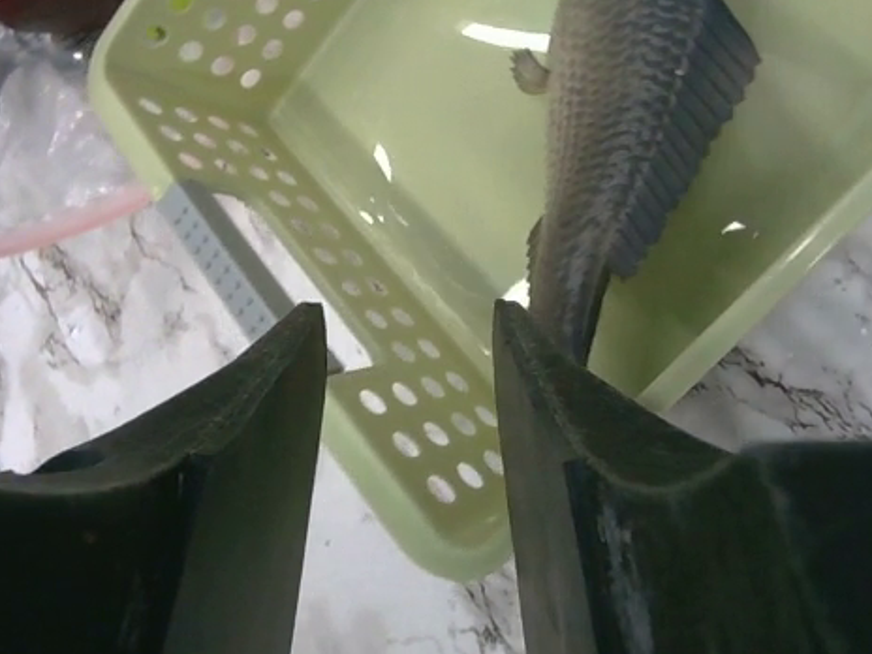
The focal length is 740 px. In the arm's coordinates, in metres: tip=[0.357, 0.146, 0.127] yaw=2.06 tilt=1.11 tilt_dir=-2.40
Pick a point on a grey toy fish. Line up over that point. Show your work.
Grey toy fish: at (651, 61)
Spot straight below the gripper: (570, 331)
Gap right in the image ≈ 0.041 m
Gap up in the image ≈ 0.069 m
Image right, in the arm's axes = (cos(yaw), sin(yaw)) = (cos(2.06), sin(2.06)) = (-0.470, 0.883)
Image up, in the arm's axes = (-sin(yaw), cos(yaw)) = (-0.883, -0.470)
Move = gap right × image right + gap up × image up = 0.041 × (-0.470, 0.883) + 0.069 × (-0.883, -0.470) = (-0.080, 0.004) m
Target = tip + move = (0.357, 0.146) + (-0.080, 0.004) = (0.277, 0.150) m
Length of the move = √((-0.080)² + 0.004²) = 0.080 m
Lined up to begin with (within 0.02 m)? 0.080 ≥ 0.02, so no
